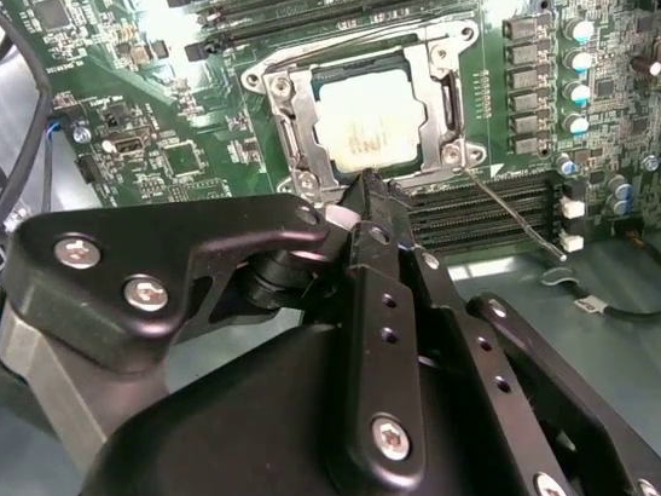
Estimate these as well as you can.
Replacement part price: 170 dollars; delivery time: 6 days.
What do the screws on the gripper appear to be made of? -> They appear to be made of shiny metal.
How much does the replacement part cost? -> The replacement part costs 170 dollars.
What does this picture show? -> A black multi-fingered robotic gripper reaches toward a processor in its socket on a green circuit board.
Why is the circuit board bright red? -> It isn't red; it's green.
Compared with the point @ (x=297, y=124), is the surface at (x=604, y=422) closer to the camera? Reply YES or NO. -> YES
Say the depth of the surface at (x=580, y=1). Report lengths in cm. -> Its depth is about 18.7 centimeters.
